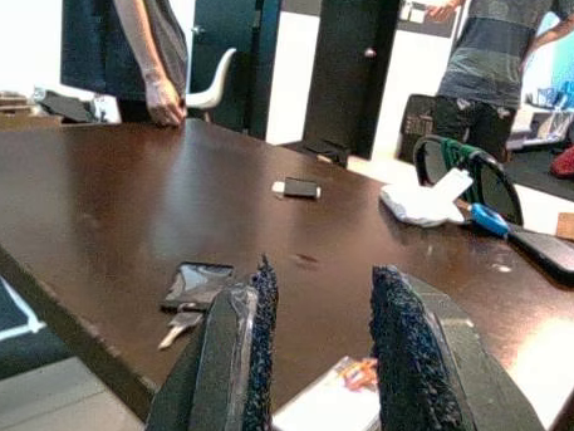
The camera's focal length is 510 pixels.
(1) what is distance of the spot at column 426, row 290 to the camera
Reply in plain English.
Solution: The spot at column 426, row 290 sits about 9.8 centimeters away.
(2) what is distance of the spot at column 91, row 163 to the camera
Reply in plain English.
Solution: The spot at column 91, row 163 sits about 85.1 centimeters away.
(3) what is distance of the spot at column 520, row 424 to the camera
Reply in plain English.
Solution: The spot at column 520, row 424 sits about 7.1 centimeters away.
